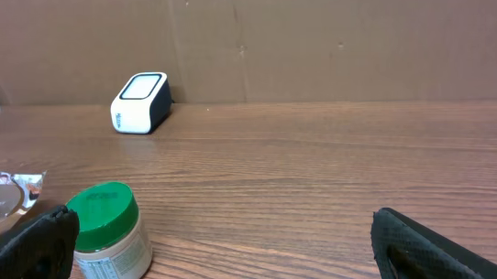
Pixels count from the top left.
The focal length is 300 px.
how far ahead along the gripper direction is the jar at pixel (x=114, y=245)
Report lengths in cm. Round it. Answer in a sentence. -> The approach depth from the fingertips to the jar at pixel (x=114, y=245) is about 11 centimetres.
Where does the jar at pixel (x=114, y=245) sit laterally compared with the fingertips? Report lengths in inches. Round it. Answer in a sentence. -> To line the gripper up with the jar at pixel (x=114, y=245), it needs to move 4 inches to the left.
